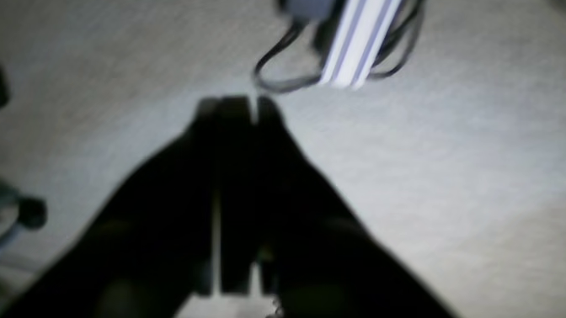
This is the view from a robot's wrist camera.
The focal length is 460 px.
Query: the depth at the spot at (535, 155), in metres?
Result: ~0.895m.
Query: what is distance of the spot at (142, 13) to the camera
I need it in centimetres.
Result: ~63.0cm.
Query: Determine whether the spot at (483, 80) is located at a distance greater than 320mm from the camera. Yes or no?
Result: Yes.
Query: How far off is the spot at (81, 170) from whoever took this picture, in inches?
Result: ~34.9in.
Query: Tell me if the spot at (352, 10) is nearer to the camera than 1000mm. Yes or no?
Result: Yes.
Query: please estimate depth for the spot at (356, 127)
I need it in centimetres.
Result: ~82.3cm.
